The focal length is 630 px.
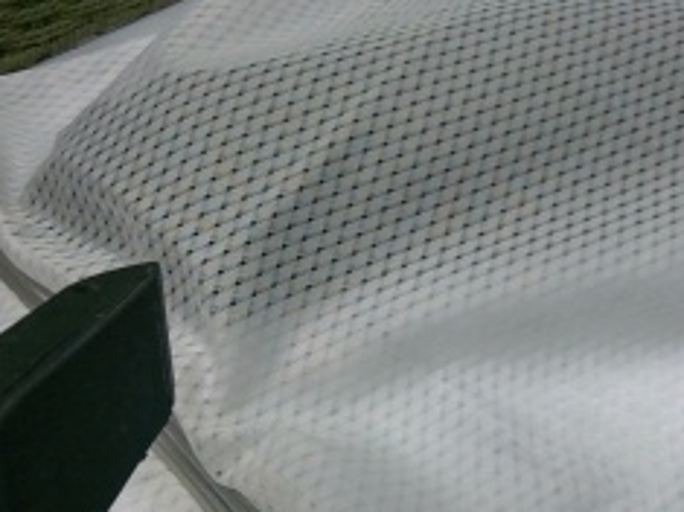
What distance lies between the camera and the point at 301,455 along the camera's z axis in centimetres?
20.9

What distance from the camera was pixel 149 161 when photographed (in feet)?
0.778

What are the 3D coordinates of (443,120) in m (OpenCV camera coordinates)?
(0.036, -0.048, 0.220)

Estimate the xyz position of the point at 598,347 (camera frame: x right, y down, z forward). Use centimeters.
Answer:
(9.4, 3.4, 22.3)

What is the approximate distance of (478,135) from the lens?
0.219 metres

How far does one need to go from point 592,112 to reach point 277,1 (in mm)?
159

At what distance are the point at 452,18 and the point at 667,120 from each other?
0.087 metres

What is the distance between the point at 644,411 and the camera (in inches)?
8.13

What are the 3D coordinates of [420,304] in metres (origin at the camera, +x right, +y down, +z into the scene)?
(0.028, 0.017, 0.217)

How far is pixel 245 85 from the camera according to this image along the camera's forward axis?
0.235 meters

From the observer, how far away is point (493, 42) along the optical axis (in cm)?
22.4

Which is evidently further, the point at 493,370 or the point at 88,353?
the point at 493,370

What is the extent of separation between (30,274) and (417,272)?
0.500ft

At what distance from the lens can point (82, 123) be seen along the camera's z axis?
0.257 meters

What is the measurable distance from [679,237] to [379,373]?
0.118m

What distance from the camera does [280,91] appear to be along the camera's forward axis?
0.229 m

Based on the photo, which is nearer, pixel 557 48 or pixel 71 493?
pixel 71 493

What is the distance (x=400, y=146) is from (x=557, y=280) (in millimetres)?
72

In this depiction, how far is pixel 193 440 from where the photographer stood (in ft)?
0.708

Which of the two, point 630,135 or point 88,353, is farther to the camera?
point 630,135

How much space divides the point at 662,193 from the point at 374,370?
0.122m
